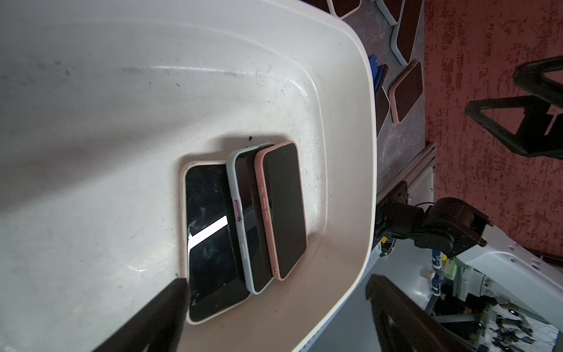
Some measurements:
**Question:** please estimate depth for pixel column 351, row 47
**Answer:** 0.193 m

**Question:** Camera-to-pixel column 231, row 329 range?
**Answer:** 0.201 m

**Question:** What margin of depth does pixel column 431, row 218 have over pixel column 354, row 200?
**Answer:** 0.069 m

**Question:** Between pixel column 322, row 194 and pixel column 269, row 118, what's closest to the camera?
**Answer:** pixel column 269, row 118

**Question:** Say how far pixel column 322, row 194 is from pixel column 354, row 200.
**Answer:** 0.049 m

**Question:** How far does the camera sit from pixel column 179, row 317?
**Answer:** 0.086 m

